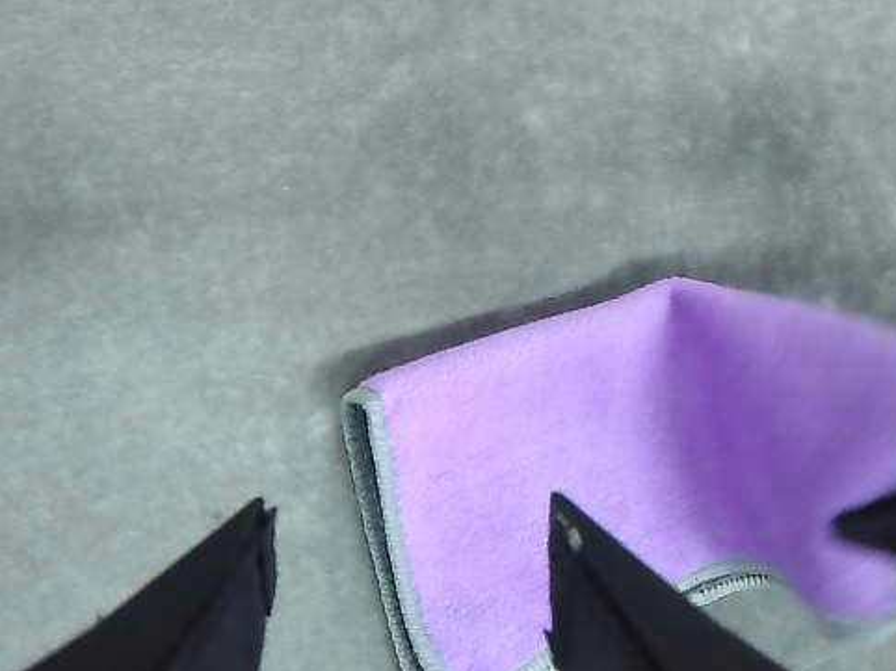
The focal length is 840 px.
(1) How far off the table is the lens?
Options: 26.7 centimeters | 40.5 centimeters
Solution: 26.7 centimeters
